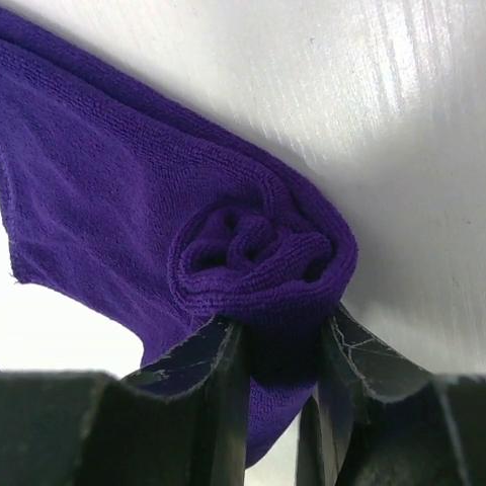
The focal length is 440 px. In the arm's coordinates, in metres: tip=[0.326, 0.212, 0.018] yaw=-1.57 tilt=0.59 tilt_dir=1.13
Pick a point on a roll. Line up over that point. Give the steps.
Roll: pixel (261, 253)
Where the gripper would land: (302, 272)
Error right in the picture ≈ -0.003 m
Error up in the picture ≈ 0.020 m
Picture right, in the arm's axes = (cos(yaw), sin(yaw)) = (cos(-1.57), sin(-1.57)) = (0.001, -1.000)
Picture up, in the arm's axes = (-sin(yaw), cos(yaw)) = (1.000, 0.001)
Move = error right * picture right + error up * picture up = -0.003 * (0.001, -1.000) + 0.020 * (1.000, 0.001) = (0.020, 0.003) m
New position = tip + move = (0.326, 0.212) + (0.020, 0.003) = (0.346, 0.215) m
Length of the move = sqrt(0.020^2 + 0.003^2) = 0.02022 m
Lined up before the move (within 0.02 m)? 0.02022 >= 0.02, so no
